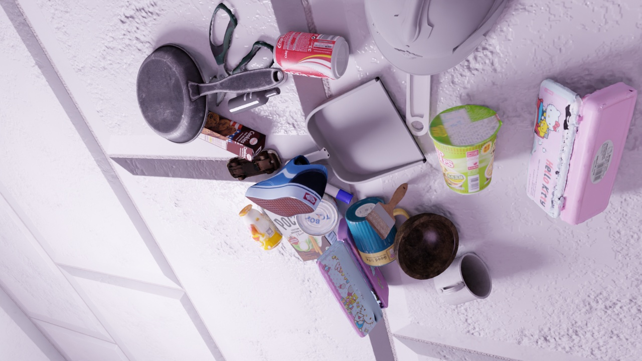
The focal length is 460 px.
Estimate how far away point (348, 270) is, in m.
0.893
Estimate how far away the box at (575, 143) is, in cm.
63.8
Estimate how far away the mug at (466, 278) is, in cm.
83.6
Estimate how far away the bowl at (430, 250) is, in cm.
83.0
